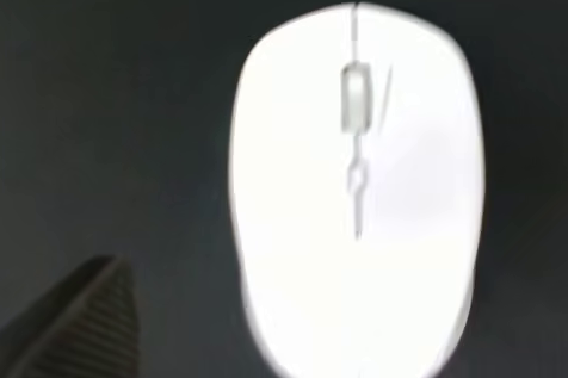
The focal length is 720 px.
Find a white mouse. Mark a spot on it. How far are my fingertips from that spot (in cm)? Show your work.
Where the fingertips would meet: pixel (366, 287), depth: about 12.0 cm
White mouse: pixel (358, 295), depth: about 20.1 cm
Ahead = object depth - fingertip depth = 20.1 - 12.0 = 8.1 cm
Right of the fingertips: about 0.1 cm
Down from the fingertips: about 2.3 cm
Total distance = sqrt(ahead^2 + right^2 + down^2) = sqrt(8.1^2 + 0.1^2 + 2.3^2) = 8.4 cm
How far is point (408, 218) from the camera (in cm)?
19.9
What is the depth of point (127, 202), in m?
0.204
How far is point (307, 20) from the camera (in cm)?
19.7
